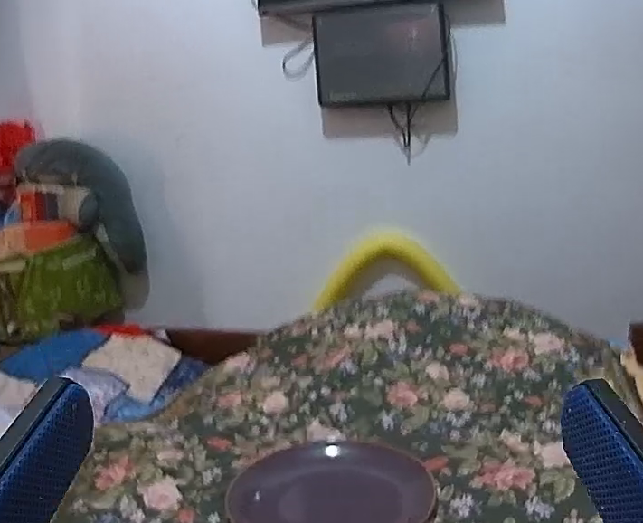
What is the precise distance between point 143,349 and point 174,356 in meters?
0.078

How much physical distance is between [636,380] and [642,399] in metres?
0.067

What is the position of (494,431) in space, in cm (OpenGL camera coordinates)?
(19.6, -19.5, -59.9)

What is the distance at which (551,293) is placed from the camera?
1.656 metres

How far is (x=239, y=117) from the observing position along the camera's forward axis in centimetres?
177.7

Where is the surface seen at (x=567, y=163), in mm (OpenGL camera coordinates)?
(733, 286, -1540)

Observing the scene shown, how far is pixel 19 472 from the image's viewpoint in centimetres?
8.3

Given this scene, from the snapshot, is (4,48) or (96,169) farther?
(4,48)

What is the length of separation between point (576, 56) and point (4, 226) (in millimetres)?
1931

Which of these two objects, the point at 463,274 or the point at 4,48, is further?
the point at 4,48

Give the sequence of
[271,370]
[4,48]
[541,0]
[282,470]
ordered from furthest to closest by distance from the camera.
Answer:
[4,48] → [541,0] → [271,370] → [282,470]

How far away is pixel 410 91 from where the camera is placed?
153.6cm

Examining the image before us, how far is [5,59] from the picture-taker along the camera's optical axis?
1.974 metres

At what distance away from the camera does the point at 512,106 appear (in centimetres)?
154.1

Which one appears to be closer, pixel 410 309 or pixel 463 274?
pixel 410 309

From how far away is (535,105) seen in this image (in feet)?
4.994

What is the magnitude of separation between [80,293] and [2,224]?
0.383 meters

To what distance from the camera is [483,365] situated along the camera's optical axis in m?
0.766

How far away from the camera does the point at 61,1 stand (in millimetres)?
1843

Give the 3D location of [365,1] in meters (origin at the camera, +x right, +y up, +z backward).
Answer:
(0.129, 0.753, -1.503)

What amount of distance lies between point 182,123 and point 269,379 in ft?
4.100

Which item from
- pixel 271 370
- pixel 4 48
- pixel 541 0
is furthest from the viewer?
pixel 4 48

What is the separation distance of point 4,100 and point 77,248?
829 millimetres
